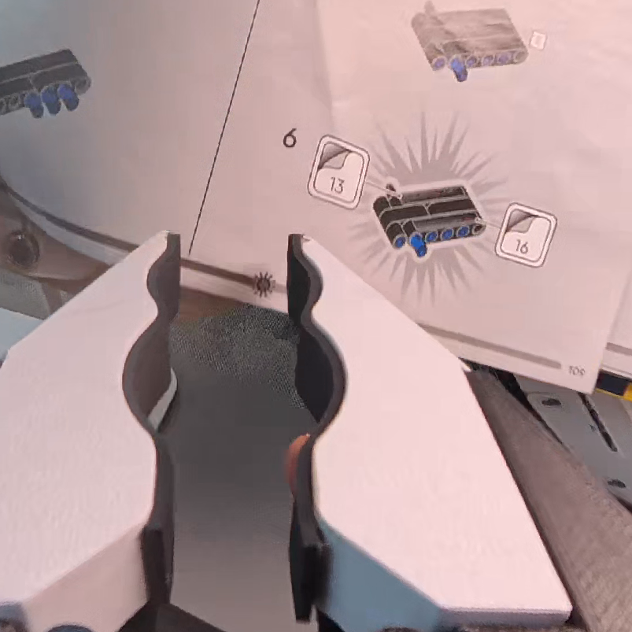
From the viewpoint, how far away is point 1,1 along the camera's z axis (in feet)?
0.51

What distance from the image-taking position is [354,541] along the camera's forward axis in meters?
0.07

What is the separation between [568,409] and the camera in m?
0.27

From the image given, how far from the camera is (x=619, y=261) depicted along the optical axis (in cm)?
20.2

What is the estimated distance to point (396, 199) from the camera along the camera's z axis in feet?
0.62

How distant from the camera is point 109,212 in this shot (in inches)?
6.48

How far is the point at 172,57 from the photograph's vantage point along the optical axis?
0.16m
